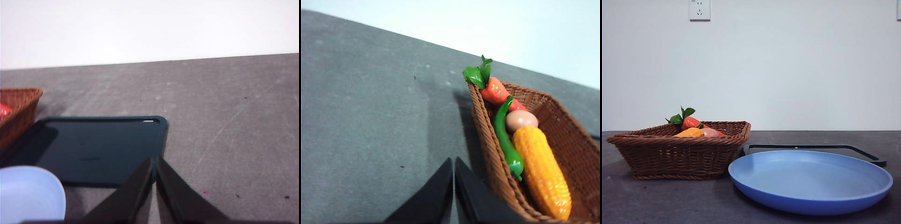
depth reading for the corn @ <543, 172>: 25.7 centimeters
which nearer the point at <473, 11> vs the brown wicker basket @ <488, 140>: The brown wicker basket @ <488, 140>
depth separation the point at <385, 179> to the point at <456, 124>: 13.1 centimeters
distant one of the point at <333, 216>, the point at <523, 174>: The point at <523, 174>
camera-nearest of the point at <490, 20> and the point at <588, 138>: The point at <588, 138>
